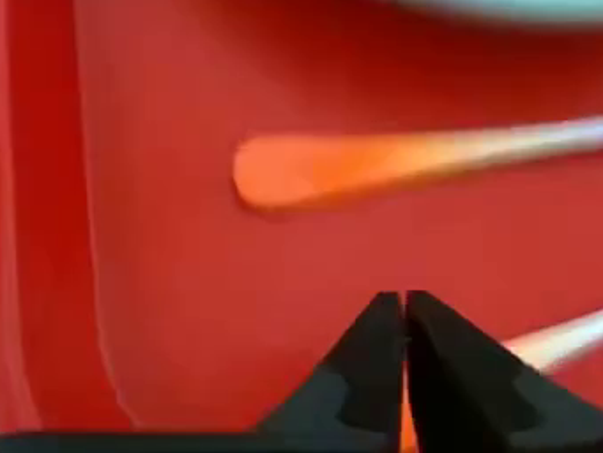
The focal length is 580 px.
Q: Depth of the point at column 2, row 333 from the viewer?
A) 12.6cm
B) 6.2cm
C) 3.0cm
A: A)
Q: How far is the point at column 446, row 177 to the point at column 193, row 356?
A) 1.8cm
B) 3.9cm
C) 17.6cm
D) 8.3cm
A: D)
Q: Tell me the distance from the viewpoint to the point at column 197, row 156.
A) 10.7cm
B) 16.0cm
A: B)
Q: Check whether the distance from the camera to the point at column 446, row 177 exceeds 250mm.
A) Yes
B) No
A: B)
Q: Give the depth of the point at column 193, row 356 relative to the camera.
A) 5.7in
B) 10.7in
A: A)
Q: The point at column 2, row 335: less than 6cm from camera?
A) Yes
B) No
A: B)
